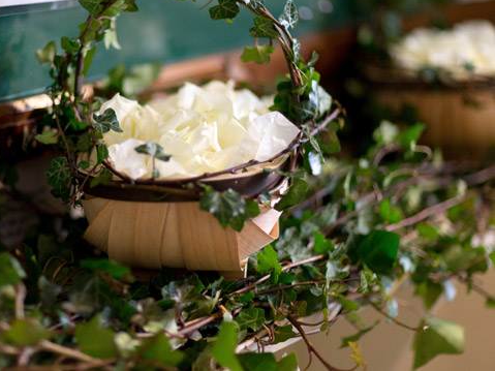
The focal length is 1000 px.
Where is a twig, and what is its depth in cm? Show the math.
Location: (427, 213)
Endpoints: (385, 229), (465, 196)
Size in the image = sqrt((465 - 385)**2 + (229 - 196)**2) = 87 px
Physical size ~ 11.8 cm
Depth = focal length * physical size / size in the image = 1000 * 11.8 / 87 = 135.6 cm
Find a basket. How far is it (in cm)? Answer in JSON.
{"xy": [174, 205], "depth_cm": 100.8}
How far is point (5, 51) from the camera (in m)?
1.199
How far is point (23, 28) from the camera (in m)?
1.214
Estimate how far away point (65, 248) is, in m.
1.132
